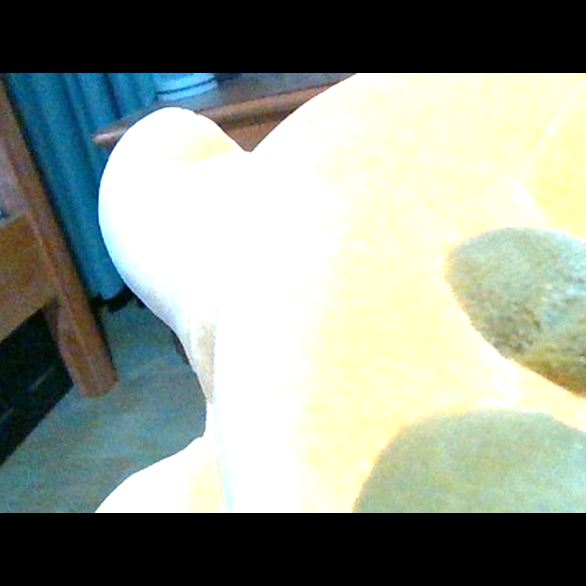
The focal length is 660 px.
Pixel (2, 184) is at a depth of 114.8 cm.
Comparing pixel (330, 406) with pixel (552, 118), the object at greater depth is pixel (552, 118).
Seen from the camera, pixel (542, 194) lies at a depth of 10.7 cm.
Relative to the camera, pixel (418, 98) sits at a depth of 11.1 cm.
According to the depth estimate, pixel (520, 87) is 11.5 cm from the camera.
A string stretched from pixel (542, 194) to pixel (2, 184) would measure 118.7 cm.
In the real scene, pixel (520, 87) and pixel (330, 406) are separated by 8.1 cm, point to point.
